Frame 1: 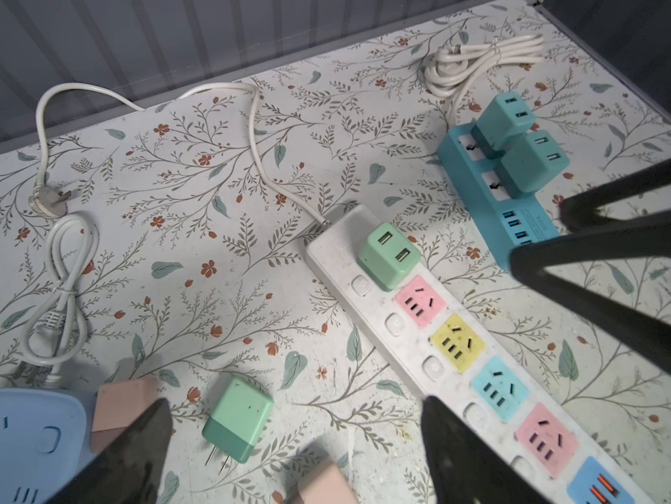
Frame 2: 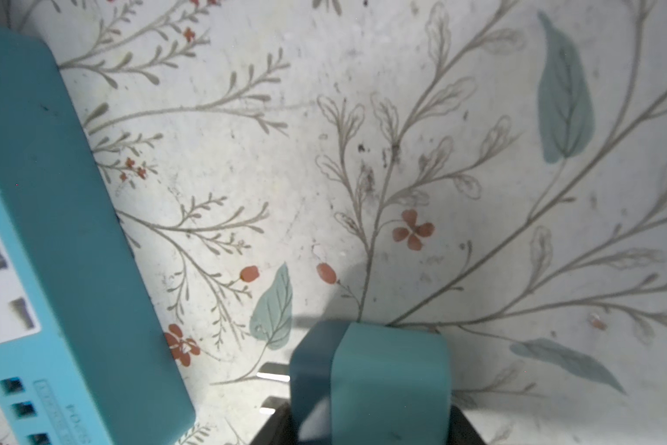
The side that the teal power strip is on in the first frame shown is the right.
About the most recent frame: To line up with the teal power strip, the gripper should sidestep left.
